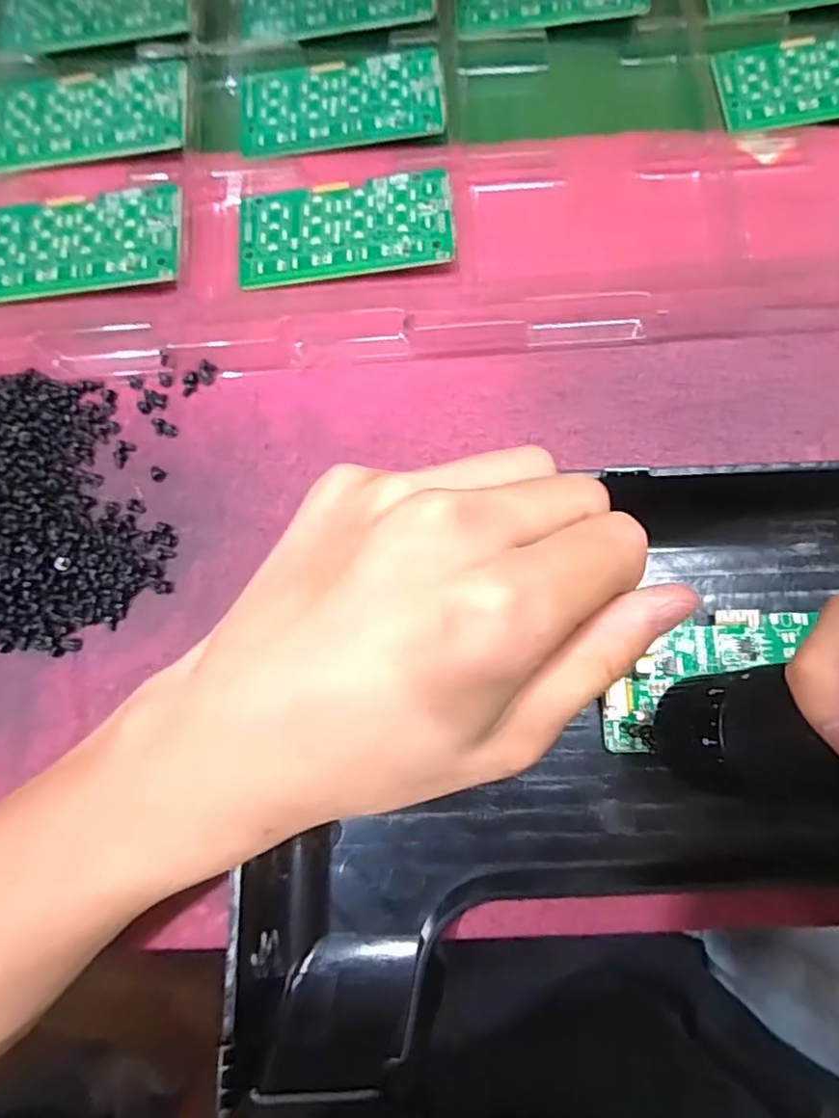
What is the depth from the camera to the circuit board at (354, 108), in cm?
29.6
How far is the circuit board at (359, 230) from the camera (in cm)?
28.3
